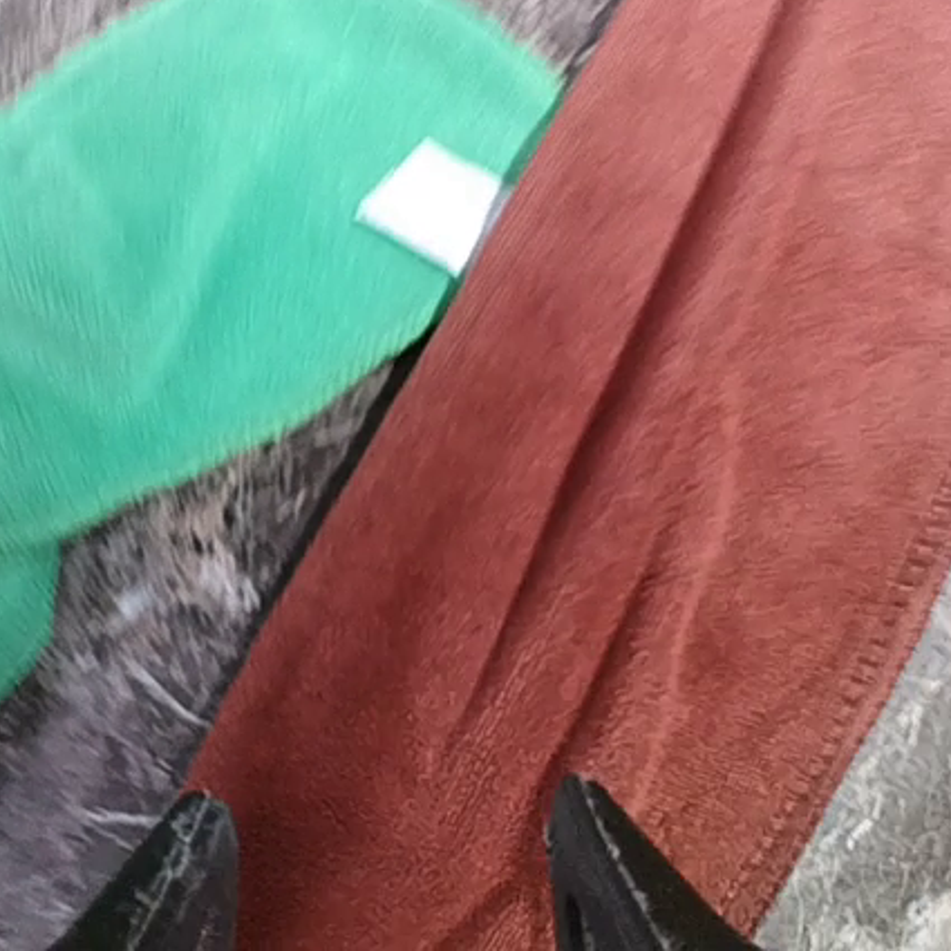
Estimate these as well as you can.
Would the hand remain short of the brown towel at [634, 547] following a 0.03m forward move along its axis? Yes
Am I supposed to move up or down in my camera frame to point at the white tag? Up
Which way should I jog the tool to line it up with the green towel at [72, 296], left or right? Left
State the lateral offset of the white tag with respect to the gripper tips. In m, please. 0.011m right
how far is the white tag in front of gripper along the direction its pointing
In m, please. 0.119m
The green towel at [72, 296] — depth in m? 0.162m
